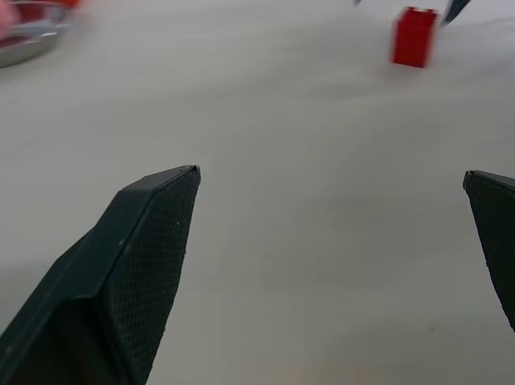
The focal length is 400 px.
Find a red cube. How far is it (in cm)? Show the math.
Location: (415, 37)
Edge pixels: (407, 65), (418, 8)
Apparent size = sqrt((418 - 407)^2 + (65 - 8)^2) = 58 px
Real size: about 4.8 cm
Distance from the camera = focal length * real size / apparent size = 400 * 4.8 / 58 = 33.1 cm
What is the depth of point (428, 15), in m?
0.33
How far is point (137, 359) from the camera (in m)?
0.07
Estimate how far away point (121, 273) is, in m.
0.06
